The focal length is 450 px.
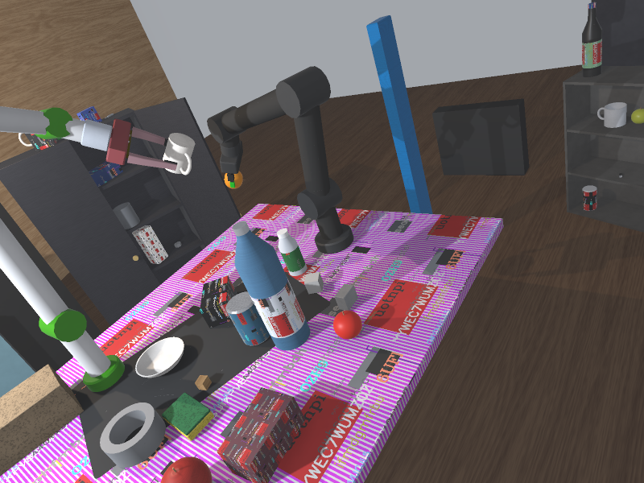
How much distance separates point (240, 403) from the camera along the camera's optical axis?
0.914 metres

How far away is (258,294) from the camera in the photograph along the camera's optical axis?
3.009ft

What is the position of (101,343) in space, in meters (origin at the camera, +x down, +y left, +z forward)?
(0.288, 0.625, 1.261)

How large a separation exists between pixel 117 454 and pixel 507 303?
1704 mm

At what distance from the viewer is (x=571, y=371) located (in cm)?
165.1

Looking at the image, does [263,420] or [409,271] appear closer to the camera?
[263,420]

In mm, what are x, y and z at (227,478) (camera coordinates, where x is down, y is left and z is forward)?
(415, 166, 780)

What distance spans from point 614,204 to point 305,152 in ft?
6.589

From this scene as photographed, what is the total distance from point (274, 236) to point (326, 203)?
0.331 meters

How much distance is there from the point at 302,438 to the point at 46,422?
61.2 centimetres

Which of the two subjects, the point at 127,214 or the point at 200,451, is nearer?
the point at 200,451

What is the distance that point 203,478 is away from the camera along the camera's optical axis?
0.733m

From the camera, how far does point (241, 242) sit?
0.881 meters

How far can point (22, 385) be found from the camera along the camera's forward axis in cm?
104.0

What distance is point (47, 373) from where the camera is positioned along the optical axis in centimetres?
105.2

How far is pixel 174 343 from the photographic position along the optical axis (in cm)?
112.5

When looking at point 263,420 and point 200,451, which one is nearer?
point 263,420

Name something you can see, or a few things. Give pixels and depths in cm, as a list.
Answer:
- can (247,319): 100.4 cm
- cube (203,382): 96.7 cm
- box (262,435): 74.9 cm
